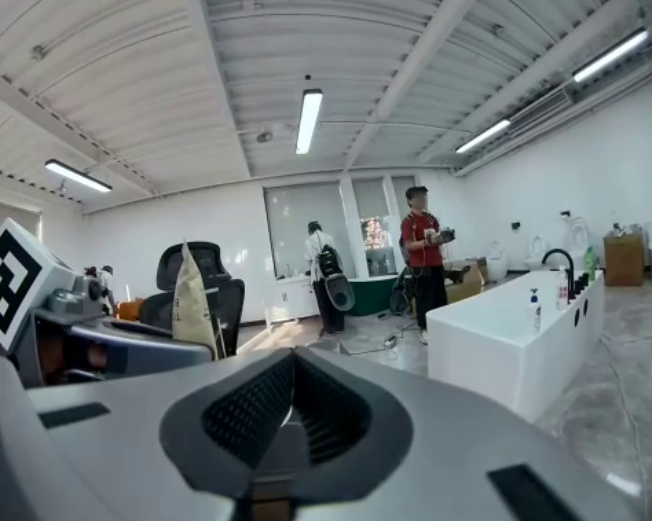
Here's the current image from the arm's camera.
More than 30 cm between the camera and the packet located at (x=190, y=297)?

No

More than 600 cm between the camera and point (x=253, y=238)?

No

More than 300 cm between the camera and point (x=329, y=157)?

Yes

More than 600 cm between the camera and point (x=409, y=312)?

No

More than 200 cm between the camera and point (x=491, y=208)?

Yes

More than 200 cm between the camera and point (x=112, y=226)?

Yes

